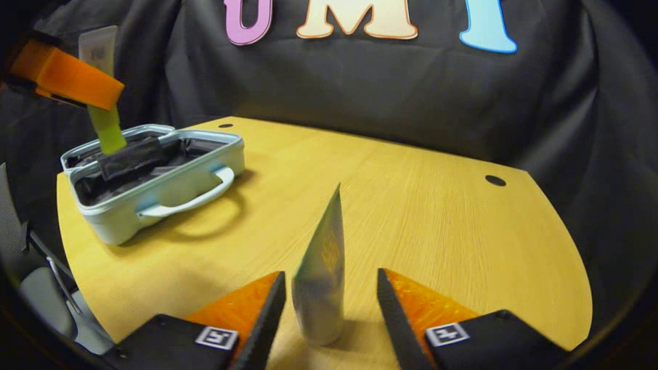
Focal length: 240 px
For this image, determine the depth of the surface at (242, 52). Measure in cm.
About 68 cm
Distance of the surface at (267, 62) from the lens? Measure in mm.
About 672 mm
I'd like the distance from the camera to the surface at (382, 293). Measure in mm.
About 126 mm
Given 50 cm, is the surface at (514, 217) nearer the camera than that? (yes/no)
Yes
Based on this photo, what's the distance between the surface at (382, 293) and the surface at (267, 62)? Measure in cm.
About 82 cm
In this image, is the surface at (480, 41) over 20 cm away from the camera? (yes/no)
Yes
